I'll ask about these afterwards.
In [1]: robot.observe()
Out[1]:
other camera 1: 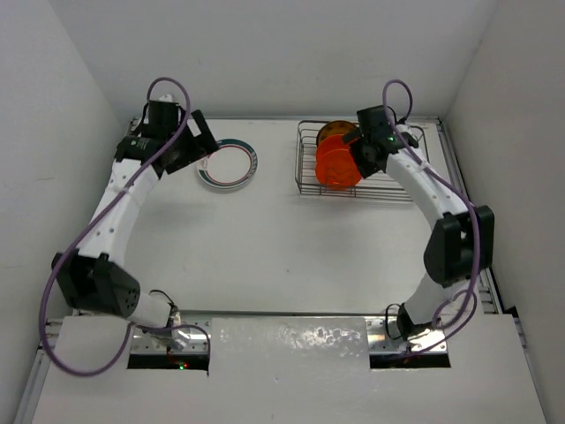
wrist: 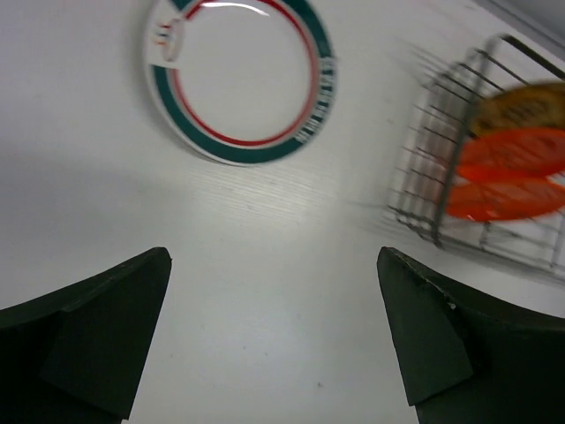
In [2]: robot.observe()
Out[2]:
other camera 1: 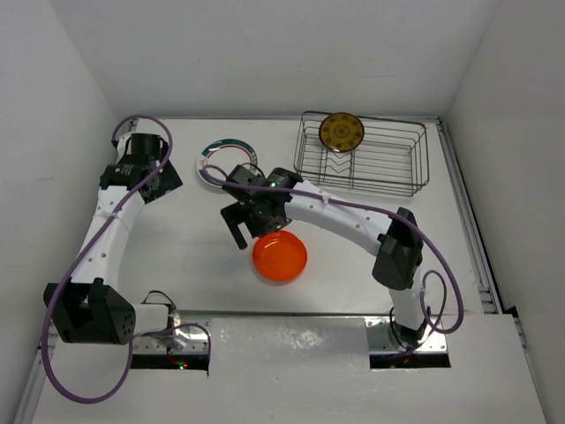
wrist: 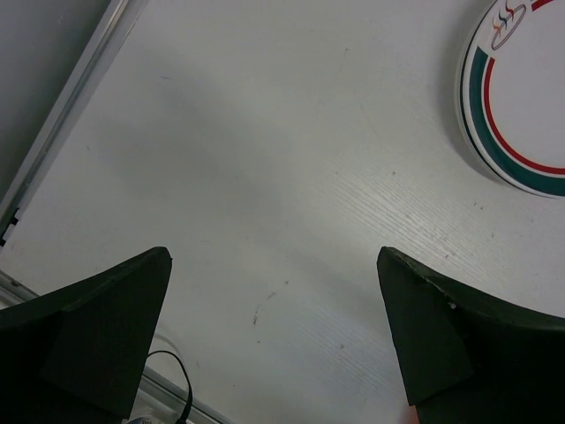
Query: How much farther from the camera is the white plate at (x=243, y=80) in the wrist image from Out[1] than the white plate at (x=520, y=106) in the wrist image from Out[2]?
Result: 2.4 in
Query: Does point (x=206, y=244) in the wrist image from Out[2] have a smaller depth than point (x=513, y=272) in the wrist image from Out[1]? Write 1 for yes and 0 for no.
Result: 1
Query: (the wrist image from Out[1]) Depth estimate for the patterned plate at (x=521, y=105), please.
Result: 16.6 in
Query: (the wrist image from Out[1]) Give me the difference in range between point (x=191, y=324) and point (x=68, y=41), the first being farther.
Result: 3.0 in
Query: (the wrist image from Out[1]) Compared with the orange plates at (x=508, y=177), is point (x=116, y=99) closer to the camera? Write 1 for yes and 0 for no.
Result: 1
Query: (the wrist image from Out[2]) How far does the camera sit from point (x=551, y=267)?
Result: 13.5 in
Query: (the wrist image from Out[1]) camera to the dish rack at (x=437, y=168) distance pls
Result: 19.4 in
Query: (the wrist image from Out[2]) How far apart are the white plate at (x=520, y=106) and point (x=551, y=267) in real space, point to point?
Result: 6.4 in
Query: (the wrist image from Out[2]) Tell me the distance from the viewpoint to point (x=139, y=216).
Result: 13.7 in
